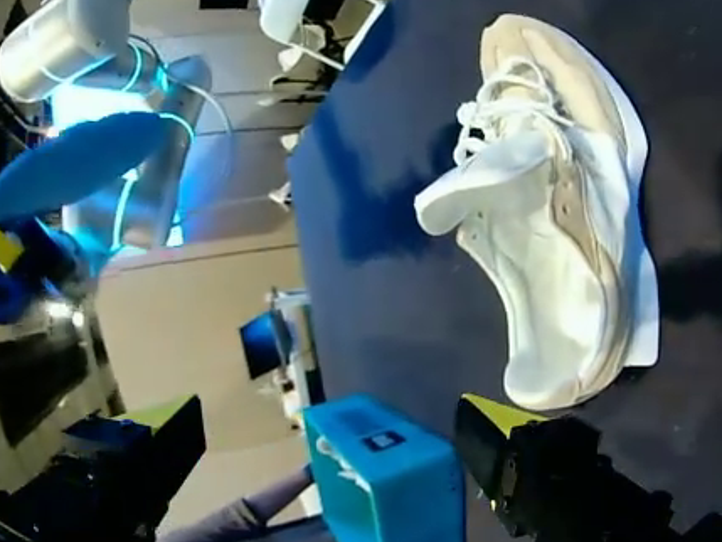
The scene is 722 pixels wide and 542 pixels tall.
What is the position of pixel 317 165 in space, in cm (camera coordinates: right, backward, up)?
(-10.0, -80.3, 24.6)

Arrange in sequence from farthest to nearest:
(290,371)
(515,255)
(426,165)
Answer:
(290,371) → (426,165) → (515,255)

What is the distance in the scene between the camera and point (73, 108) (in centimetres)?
118.3

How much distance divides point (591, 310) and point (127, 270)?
7.940 feet

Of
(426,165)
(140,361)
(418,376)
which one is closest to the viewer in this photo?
(426,165)

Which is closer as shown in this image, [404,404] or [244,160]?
[404,404]

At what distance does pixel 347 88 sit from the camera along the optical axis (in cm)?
59.0

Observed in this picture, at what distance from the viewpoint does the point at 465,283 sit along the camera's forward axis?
0.40m

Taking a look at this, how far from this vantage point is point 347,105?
0.60 meters

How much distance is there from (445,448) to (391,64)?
1.787 ft

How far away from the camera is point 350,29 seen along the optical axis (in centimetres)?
206.9

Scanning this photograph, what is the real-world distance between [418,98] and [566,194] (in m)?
0.32

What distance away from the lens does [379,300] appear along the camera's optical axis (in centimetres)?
61.5

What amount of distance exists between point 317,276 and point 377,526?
655 mm

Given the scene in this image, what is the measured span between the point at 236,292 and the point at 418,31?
7.109ft

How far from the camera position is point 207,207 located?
81.82 inches

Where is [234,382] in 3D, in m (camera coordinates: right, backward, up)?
(-0.885, -2.330, -0.802)

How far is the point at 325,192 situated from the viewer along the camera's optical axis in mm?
785

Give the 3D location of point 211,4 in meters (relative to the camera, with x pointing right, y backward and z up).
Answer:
(-1.026, -1.846, 1.916)

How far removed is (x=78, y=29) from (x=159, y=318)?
218.9 centimetres

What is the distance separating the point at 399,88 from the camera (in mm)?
448

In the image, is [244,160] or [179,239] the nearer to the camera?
[179,239]

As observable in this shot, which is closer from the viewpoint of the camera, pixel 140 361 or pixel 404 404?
pixel 404 404
